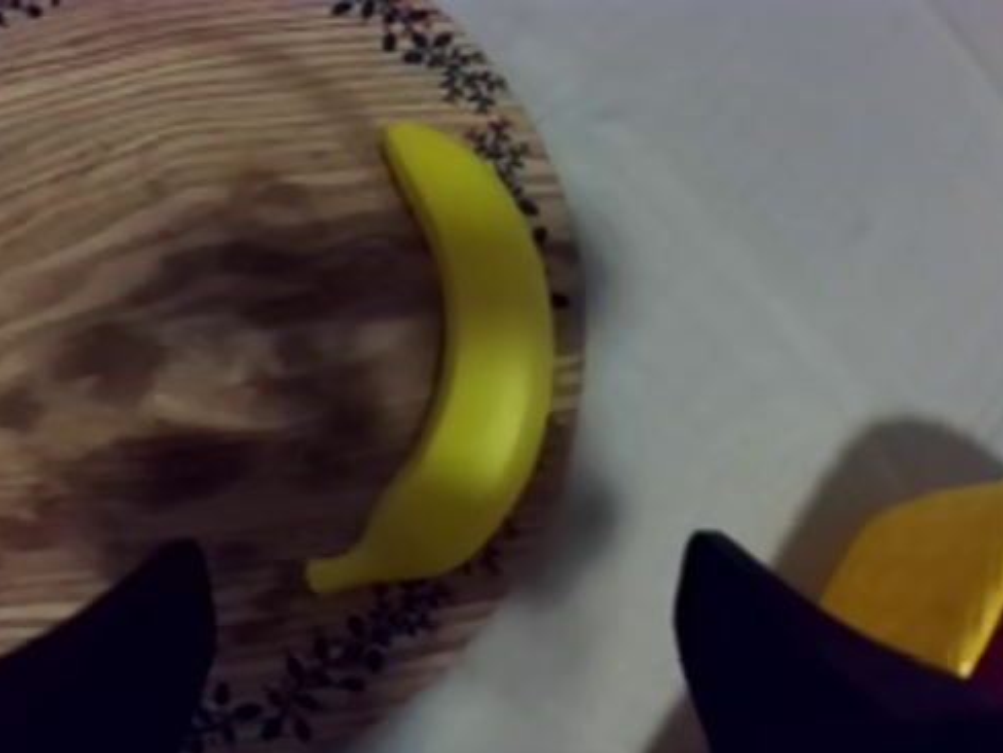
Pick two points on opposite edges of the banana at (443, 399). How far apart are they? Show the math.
Real span ≈ 12.4 cm
Opposite edges: (411, 577), (486, 166)
Span in the image = √((486 − 411)² + (577 − 166)²) = 418 px
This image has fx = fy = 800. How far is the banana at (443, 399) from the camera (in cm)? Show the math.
Distance from the camera = focal length × real span / span in the image = 800 × 12.4 / 418 = 23.7 cm
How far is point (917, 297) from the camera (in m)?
0.296
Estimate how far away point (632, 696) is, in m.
0.262
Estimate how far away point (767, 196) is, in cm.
28.6
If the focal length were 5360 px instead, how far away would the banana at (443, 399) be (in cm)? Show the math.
Distance from the camera = focal length × real span / span in the image = 5360 × 12.4 / 418 = 159.0 cm
